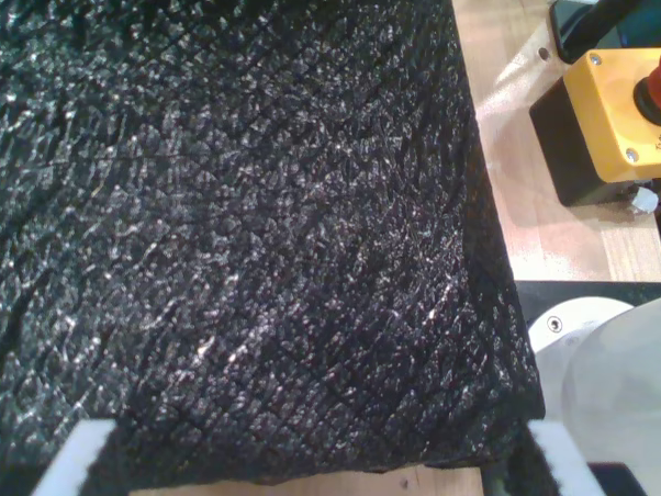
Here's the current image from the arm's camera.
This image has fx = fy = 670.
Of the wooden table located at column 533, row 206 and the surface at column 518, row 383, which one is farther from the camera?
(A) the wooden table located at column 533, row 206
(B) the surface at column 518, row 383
A
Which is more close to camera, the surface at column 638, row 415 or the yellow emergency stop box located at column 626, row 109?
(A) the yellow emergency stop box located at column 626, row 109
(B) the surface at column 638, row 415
B
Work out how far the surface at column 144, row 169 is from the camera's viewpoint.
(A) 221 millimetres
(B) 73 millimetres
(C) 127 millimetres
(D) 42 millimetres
A
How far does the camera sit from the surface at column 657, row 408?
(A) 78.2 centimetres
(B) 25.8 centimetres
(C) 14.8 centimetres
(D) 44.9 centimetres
B
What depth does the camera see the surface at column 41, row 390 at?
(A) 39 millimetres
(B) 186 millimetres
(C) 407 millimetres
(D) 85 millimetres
B
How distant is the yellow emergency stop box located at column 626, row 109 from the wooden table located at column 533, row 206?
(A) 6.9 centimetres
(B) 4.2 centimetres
A
